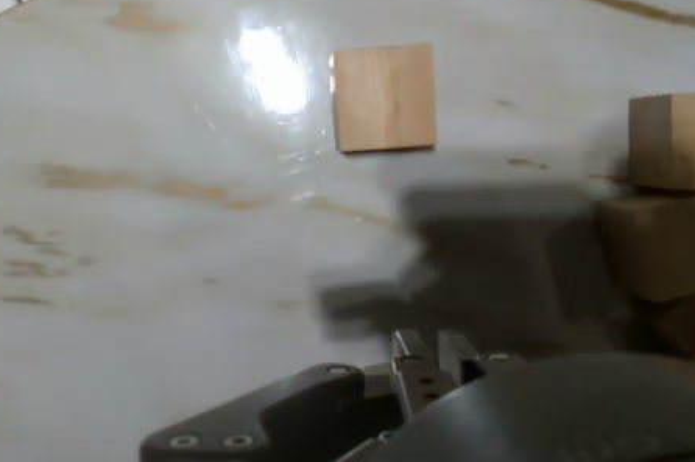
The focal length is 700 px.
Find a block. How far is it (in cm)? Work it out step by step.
Position in the image: (384, 75)
Edge pixels: (333, 100), (434, 95)
Span in pixels = √((434 - 333)² + (100 - 95)²) = 101 px
True span ≈ 4.9 cm
Distance = focal length · true span / span in pixels = 700 · 4.9 / 101 = 34.0 cm
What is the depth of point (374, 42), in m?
0.39
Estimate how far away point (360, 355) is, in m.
0.41
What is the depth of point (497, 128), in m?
0.39
